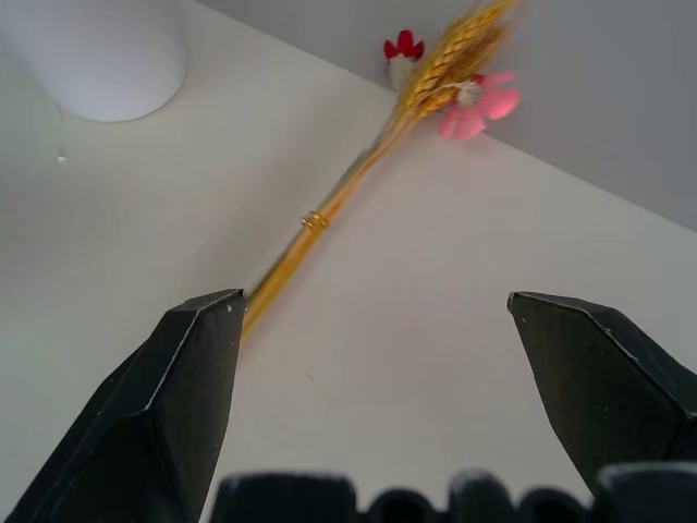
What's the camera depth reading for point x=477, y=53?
roughly 23.1 centimetres

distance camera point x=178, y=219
roughly 21.8 centimetres

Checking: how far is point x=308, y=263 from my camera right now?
roughly 21.5 centimetres

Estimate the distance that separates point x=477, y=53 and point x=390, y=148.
roughly 6.8 centimetres

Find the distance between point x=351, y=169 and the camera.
roughly 23.2 centimetres

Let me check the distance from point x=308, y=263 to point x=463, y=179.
roughly 10.2 centimetres

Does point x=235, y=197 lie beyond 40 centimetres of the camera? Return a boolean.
false

